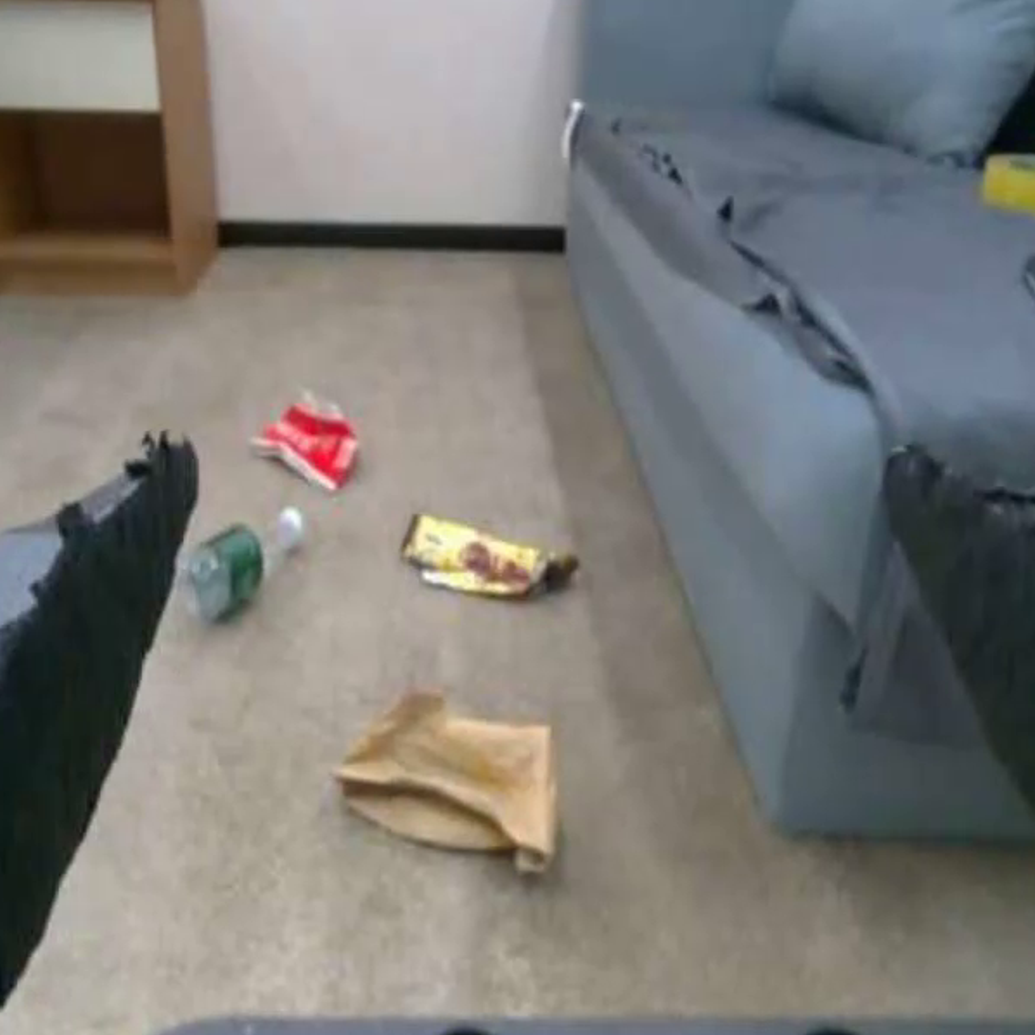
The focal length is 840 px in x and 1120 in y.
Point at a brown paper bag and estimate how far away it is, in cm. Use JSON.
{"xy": [454, 779], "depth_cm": 67.9}
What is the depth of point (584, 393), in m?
1.400
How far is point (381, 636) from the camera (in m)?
0.892
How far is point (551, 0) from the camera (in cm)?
187.6
